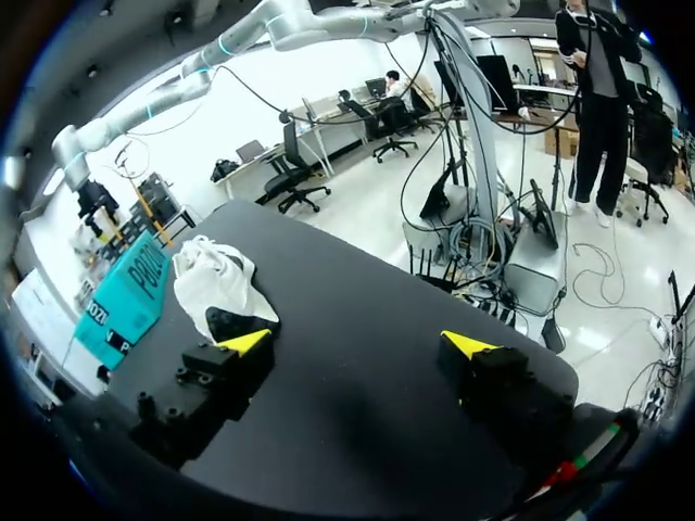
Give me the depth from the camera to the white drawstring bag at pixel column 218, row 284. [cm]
Roughly 20.2 cm.
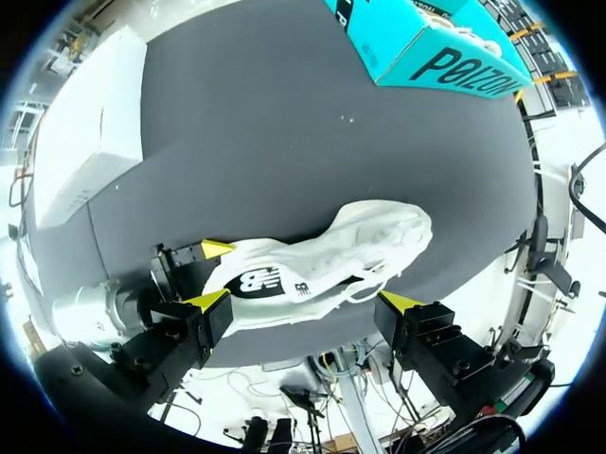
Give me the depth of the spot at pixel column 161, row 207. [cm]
Roughly 24.3 cm.
